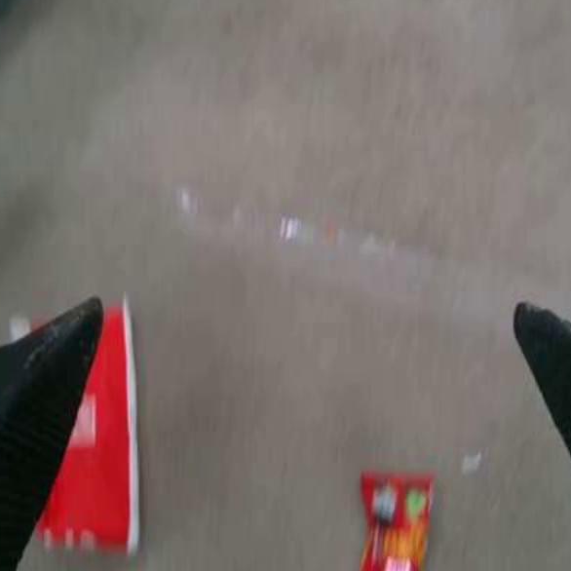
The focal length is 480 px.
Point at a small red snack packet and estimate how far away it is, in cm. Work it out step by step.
Location: (394, 557)
Edges: (365, 543), (427, 548)
Apparent size = sqrt((427 - 365)**2 + (548 - 543)**2) = 62 px
True size ~ 4.0 cm
Distance from the camera = focal length * true size / apparent size = 480 * 4.0 / 62 = 31.0 cm
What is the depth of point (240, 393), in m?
0.38
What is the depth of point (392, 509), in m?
0.32
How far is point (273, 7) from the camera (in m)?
0.61
